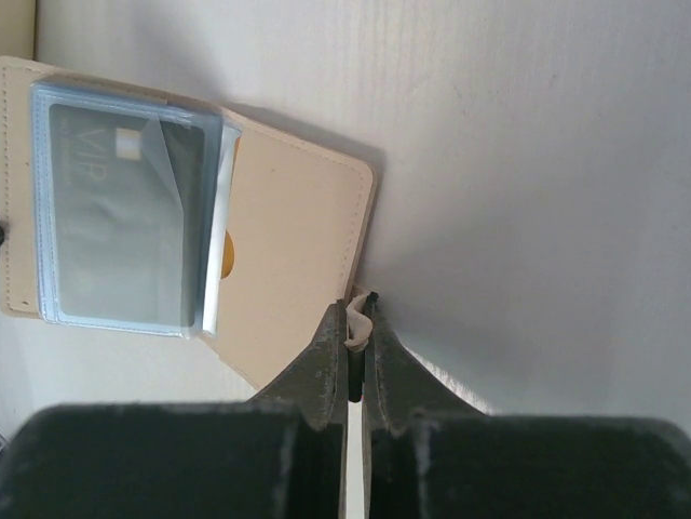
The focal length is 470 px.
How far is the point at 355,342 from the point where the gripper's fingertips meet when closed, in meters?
0.038

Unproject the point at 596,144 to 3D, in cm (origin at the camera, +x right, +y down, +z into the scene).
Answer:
(5.7, -2.6, 10.3)

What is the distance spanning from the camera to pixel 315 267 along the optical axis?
0.157 metres

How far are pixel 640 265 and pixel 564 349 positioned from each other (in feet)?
0.092

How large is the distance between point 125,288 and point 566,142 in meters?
0.165

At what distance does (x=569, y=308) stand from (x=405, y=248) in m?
0.049

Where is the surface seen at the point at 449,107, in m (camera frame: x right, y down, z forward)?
(0.028, -0.041, 0.124)

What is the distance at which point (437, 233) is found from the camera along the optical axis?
13.3 centimetres

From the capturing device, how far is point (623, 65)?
0.097m

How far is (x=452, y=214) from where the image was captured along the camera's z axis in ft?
0.422

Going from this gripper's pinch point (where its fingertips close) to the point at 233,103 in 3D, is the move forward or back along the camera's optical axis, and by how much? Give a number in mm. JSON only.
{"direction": "forward", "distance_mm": 27}

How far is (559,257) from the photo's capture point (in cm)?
11.3

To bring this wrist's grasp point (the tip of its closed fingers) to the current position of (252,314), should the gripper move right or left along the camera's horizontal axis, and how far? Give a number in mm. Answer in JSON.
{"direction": "left", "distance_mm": 39}

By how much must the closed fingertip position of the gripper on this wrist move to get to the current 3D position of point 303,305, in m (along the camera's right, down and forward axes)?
(-0.018, -0.001, 0.013)

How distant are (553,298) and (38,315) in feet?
0.638

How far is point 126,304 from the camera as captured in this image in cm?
18.9

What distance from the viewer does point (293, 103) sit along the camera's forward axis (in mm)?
158

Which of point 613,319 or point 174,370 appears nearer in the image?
point 613,319

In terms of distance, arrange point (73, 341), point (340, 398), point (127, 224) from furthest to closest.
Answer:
point (73, 341), point (127, 224), point (340, 398)

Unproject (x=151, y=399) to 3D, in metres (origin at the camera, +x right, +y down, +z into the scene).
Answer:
(-0.108, 0.078, 0.263)

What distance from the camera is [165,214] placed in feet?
0.581

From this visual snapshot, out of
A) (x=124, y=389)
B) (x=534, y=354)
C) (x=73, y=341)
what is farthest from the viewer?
(x=73, y=341)

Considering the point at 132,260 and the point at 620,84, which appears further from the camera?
the point at 132,260

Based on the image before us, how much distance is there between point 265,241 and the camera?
167mm

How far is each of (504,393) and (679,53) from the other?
90 mm

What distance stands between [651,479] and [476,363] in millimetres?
106

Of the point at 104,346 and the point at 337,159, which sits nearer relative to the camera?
the point at 337,159
